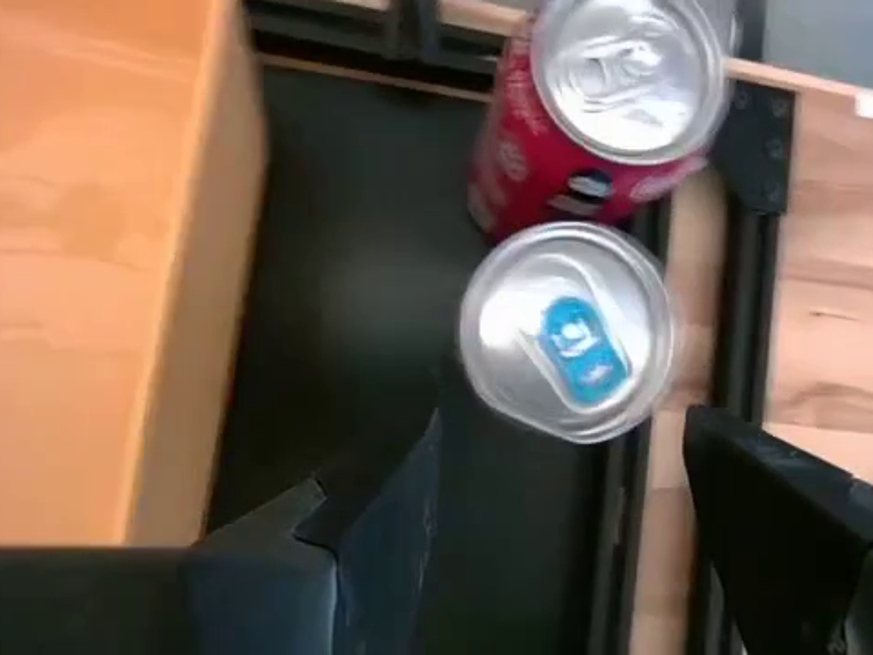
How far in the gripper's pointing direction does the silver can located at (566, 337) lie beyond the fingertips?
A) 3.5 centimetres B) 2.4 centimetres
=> A
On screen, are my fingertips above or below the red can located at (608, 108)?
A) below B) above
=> A
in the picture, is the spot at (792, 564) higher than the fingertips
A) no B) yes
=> A
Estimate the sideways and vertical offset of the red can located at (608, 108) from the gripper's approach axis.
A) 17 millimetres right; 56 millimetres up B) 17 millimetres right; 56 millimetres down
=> A
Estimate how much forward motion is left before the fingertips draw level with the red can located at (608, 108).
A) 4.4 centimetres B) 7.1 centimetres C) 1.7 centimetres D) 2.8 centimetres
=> B
